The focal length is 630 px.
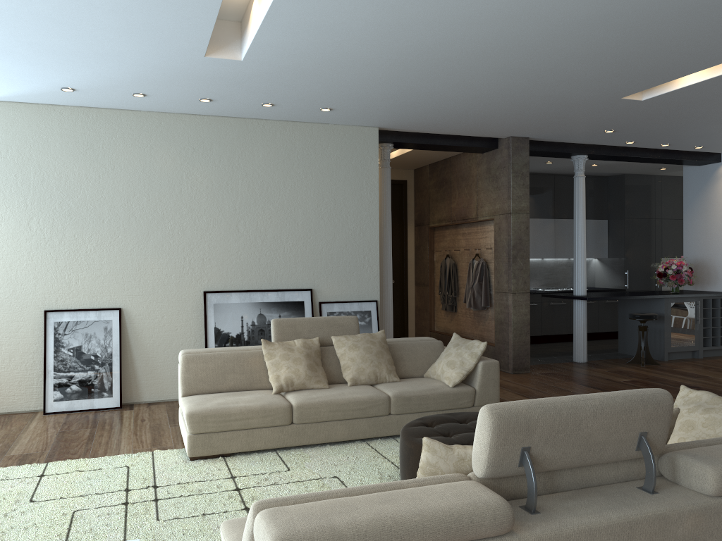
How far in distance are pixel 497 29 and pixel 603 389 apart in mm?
4325

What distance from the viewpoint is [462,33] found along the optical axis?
4.30 m

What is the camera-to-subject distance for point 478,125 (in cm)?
719

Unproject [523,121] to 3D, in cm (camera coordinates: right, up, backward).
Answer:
(183, 168, -703)

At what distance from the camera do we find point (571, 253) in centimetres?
1141

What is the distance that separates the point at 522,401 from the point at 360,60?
347 cm

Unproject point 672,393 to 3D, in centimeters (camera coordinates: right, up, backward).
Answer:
(333, -131, -667)

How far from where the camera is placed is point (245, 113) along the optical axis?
6.52 meters

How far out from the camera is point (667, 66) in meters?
5.08

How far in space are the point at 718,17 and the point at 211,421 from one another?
14.3 feet

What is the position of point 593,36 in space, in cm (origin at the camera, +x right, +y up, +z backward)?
(163, 164, -439)

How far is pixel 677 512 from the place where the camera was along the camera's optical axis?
2.11 metres

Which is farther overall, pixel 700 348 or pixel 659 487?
pixel 700 348

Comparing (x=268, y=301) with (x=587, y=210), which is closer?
(x=268, y=301)

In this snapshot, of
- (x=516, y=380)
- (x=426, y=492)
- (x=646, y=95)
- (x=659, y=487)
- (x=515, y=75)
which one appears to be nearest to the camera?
(x=426, y=492)

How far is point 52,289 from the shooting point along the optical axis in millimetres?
6121

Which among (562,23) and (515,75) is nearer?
(562,23)

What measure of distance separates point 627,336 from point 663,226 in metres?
3.22

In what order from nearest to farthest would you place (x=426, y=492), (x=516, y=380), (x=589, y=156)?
1. (x=426, y=492)
2. (x=516, y=380)
3. (x=589, y=156)

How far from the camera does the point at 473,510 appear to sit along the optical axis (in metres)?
1.86

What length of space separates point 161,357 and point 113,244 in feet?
4.13

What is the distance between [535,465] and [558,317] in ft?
29.9

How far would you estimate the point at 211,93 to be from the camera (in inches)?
227
